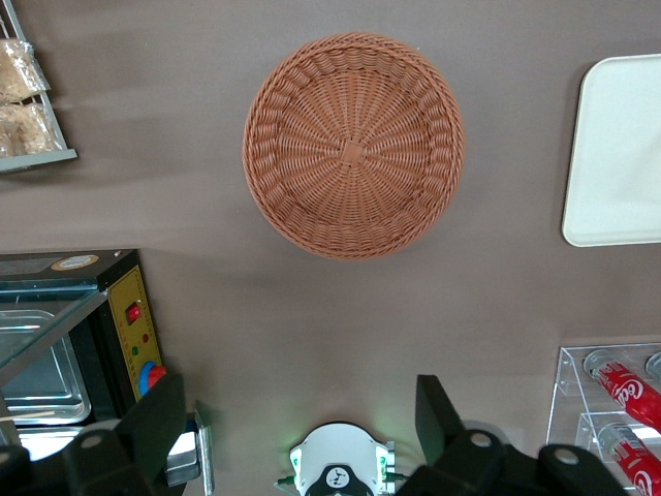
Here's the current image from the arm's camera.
Input: Would you say point 594,18 sits under 90 cm away from the camera? Return a boolean.
Output: True
Input: i need the depth for point 494,403
Round it.
Output: Point 494,403 has a depth from the camera of 73 cm.
Input: how far point 172,323 from point 521,101
Round it.
Output: Point 172,323 and point 521,101 sit about 65 cm from each other.
Input: which one is more distant point 172,323 or point 508,158
Output: For point 172,323 versus point 508,158, the deeper object is point 172,323.
Input: At what distance from the camera does point 21,295 appear? Round it.
Output: The z-distance from the camera to point 21,295 is 53 cm.
Input: Depth to point 202,94, please. Round it.
Output: The camera is separated from point 202,94 by 56 cm.
Input: Depth of point 521,101 from the viewer? Round it.
Output: Measured from the camera, point 521,101 is 56 cm away.
Input: How far apart, point to point, are point 594,18 and point 494,403? Round it.
Output: The direct distance between point 594,18 and point 494,403 works out to 62 cm.
